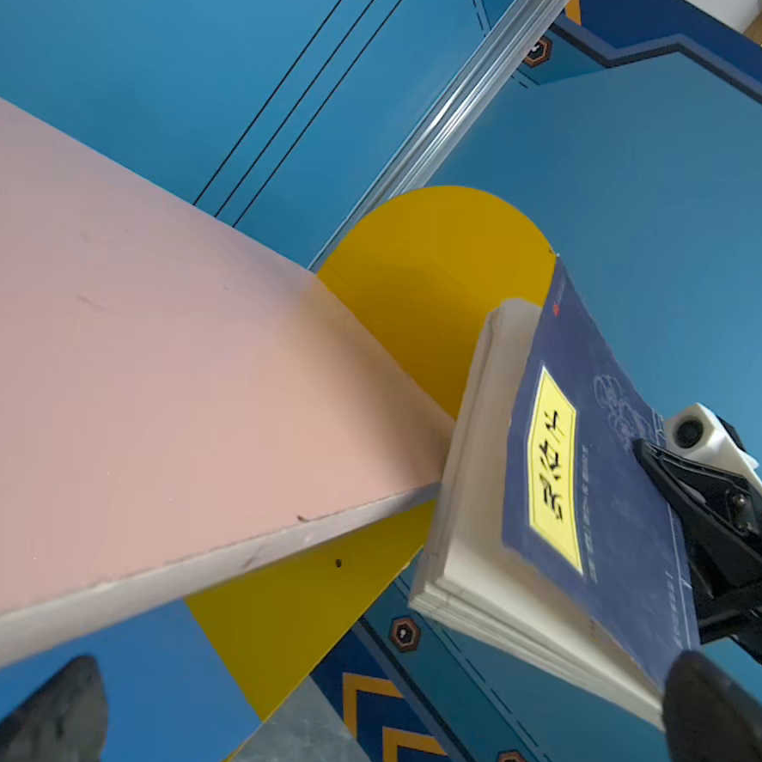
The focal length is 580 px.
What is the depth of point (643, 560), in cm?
25.8
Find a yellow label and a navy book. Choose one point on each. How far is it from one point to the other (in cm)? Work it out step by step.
Yellow label: pixel (556, 415), depth ≈ 26.0 cm
Navy book: pixel (590, 522), depth ≈ 23.8 cm
Offset across the image ≈ 4.0 cm
Depth offset = 26.0 − 23.8 = 2.2 cm
Total distance = √(offset across the image² + depth offset²) = √(4.0² + 2.2²) = 4.6 cm
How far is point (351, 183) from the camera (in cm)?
79.0
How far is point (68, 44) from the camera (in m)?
0.427
